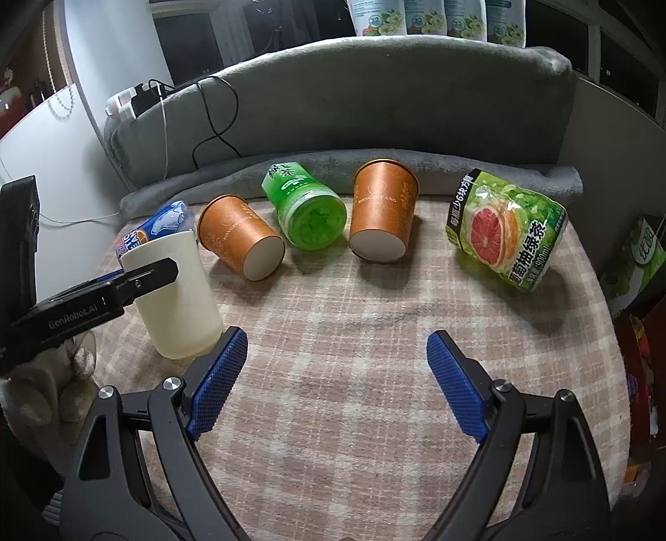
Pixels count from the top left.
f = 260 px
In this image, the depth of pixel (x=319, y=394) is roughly 0.17 metres.
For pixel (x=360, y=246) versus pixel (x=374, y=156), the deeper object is pixel (x=374, y=156).
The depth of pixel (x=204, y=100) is 0.28 metres.
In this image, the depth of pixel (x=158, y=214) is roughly 0.28 metres.
